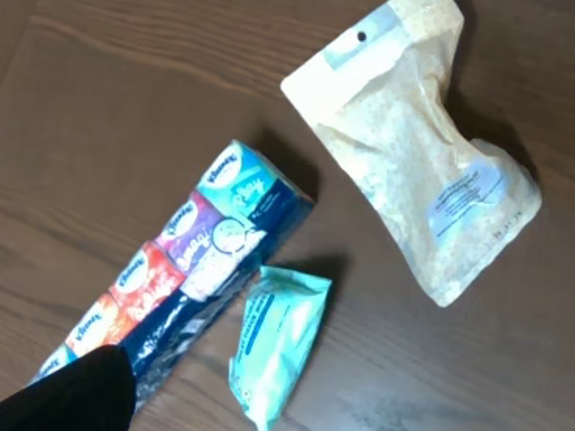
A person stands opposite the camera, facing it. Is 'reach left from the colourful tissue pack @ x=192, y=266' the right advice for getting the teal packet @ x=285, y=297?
yes
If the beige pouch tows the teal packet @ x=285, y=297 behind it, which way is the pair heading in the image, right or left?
right
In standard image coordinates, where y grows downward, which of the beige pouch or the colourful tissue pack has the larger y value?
the colourful tissue pack
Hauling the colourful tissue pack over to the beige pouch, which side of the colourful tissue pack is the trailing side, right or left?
left
